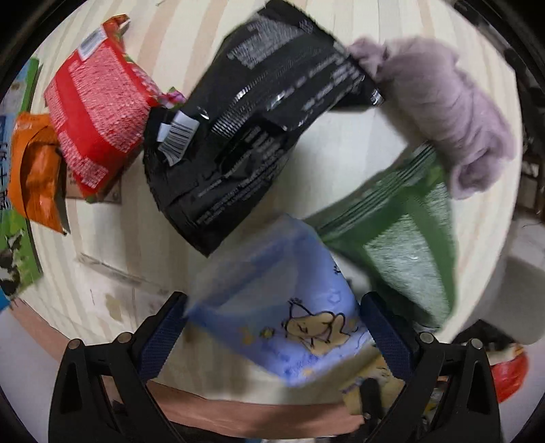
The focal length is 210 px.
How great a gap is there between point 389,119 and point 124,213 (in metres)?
0.18

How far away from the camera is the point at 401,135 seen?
0.319 ft

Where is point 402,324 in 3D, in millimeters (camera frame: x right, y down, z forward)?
(59, 43, 76)

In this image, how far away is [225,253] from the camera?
0.384 ft

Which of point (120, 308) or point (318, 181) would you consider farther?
point (120, 308)

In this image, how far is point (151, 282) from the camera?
0.431 feet

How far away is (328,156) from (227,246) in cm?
7.6

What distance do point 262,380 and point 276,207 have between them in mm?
169

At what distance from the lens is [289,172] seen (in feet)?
0.35

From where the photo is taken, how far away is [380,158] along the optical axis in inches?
4.04

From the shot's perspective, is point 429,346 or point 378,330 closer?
point 429,346

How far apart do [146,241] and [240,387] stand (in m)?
0.17

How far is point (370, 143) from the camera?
100 mm

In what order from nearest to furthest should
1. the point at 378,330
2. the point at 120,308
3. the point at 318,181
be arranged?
the point at 378,330 < the point at 318,181 < the point at 120,308

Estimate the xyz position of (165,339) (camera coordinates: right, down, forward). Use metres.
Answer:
(-0.053, 0.054, 0.083)

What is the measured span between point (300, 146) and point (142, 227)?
0.11m

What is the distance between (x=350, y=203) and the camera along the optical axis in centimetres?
10.8

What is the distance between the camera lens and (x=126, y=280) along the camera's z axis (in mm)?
132

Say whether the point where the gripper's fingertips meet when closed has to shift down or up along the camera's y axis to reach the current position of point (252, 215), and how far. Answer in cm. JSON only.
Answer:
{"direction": "up", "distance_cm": 4.3}

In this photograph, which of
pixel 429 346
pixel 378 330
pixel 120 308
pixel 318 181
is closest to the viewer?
pixel 429 346

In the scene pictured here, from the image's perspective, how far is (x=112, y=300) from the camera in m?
0.14

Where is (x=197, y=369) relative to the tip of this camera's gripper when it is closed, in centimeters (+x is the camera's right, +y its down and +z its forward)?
(-7.5, 10.3, 3.4)

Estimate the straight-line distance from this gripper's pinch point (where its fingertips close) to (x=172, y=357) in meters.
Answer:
0.14

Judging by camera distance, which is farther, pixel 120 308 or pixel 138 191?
pixel 120 308

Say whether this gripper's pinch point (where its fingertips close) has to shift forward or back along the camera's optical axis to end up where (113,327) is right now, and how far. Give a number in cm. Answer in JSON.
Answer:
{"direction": "forward", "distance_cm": 2.3}

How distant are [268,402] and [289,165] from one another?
0.25 meters

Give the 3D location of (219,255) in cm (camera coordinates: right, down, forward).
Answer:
(-3.2, 1.5, 11.9)
